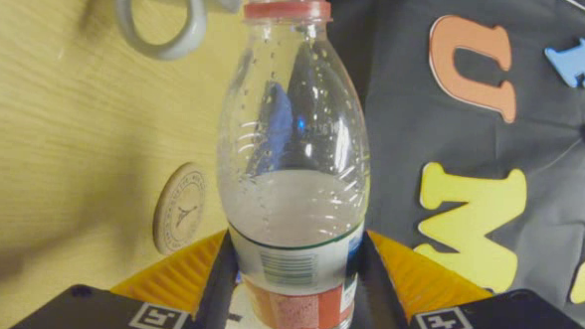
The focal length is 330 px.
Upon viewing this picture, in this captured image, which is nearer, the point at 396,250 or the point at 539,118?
the point at 396,250

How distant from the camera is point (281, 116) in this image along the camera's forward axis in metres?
0.100

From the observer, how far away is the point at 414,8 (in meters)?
0.719

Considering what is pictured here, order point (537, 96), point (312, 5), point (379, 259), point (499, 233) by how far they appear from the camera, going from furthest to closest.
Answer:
point (537, 96)
point (499, 233)
point (379, 259)
point (312, 5)

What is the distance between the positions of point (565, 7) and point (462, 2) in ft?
2.211

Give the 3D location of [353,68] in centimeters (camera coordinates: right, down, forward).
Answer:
(14.0, -24.5, 68.2)

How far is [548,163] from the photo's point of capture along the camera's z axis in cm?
67.5

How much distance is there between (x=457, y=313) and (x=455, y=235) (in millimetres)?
645

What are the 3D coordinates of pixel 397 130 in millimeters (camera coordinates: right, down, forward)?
(227, -77, 660)

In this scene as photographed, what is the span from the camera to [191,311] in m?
0.084

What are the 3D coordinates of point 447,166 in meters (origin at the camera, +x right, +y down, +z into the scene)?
(0.340, 0.019, 0.651)

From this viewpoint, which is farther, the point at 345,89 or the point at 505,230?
the point at 505,230

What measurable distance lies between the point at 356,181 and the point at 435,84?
69.2 cm

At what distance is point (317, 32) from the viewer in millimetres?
98

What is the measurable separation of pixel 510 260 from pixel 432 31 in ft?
2.330

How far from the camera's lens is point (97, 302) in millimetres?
73

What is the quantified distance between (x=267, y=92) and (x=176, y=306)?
84mm

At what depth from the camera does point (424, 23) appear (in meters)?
0.713

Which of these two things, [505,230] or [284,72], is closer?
[284,72]

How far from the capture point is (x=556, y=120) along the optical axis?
2.316ft

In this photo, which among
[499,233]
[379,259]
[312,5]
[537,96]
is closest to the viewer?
[312,5]

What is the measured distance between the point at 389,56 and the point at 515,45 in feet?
1.557

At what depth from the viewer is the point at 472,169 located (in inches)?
25.76
